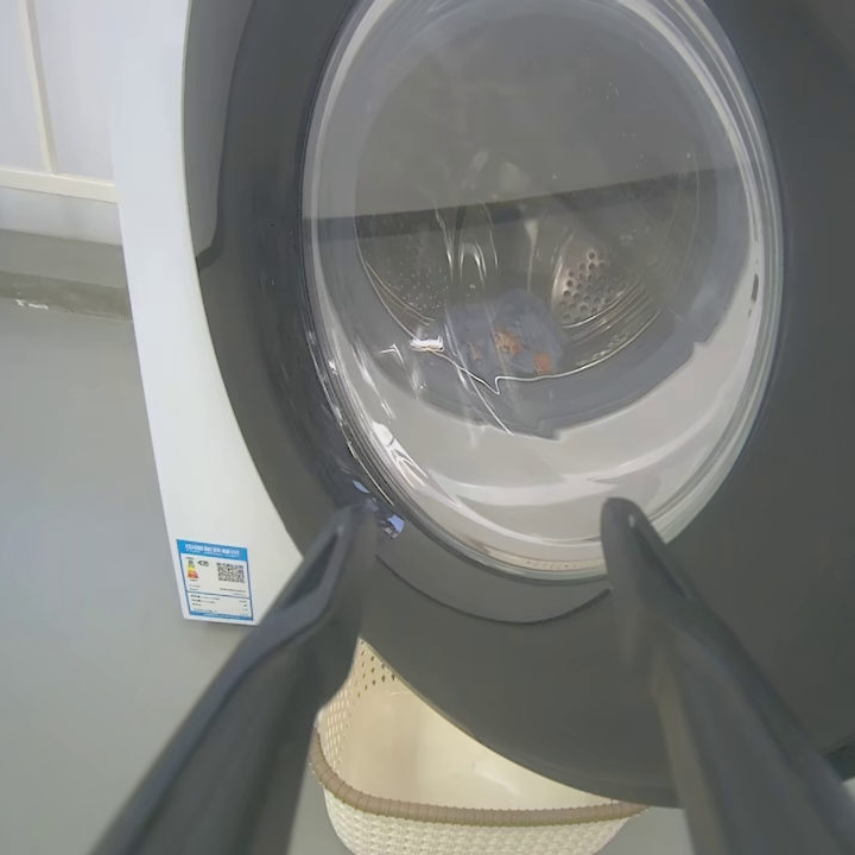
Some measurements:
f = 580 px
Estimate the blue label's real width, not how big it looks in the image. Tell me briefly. Looks like 2.7 inches.
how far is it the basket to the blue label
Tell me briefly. About 10.2 inches, straight-line.
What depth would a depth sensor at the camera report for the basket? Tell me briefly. Somewhere near 20.0 inches.
